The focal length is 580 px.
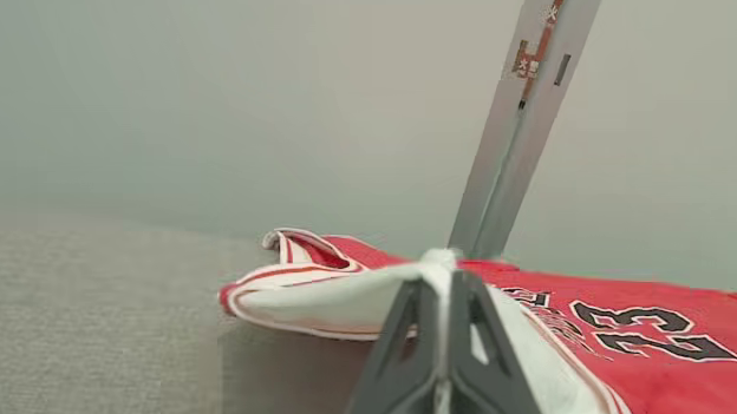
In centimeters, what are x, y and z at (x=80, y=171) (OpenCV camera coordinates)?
(-30.3, -3.6, 64.2)

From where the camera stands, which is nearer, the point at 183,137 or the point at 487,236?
the point at 183,137

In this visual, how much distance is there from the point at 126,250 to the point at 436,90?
1.215 ft

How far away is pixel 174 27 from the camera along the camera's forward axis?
58.8cm

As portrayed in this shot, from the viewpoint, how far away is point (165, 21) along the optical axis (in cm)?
58.5

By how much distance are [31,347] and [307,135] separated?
40.4 centimetres

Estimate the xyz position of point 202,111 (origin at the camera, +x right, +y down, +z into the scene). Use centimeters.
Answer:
(-16.9, -9.7, 62.1)

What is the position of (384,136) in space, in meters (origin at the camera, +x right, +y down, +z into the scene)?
(0.018, -0.076, 0.637)

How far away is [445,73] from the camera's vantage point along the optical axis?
0.612 m

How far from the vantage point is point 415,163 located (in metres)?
0.651

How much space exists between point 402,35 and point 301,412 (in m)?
0.436

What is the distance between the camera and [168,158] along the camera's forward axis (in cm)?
64.0

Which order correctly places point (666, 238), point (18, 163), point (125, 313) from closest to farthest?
point (125, 313)
point (18, 163)
point (666, 238)

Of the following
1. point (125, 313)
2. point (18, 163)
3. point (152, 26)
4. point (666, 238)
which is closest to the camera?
point (125, 313)

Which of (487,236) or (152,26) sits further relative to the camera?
(487,236)

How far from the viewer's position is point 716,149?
0.655 meters

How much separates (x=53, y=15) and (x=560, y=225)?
0.577 metres

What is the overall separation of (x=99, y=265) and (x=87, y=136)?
0.335 meters

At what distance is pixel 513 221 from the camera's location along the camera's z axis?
27.01 inches

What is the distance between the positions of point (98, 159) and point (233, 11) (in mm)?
214

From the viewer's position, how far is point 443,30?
1.950 ft

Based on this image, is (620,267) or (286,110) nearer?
(286,110)

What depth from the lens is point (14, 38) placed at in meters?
0.587
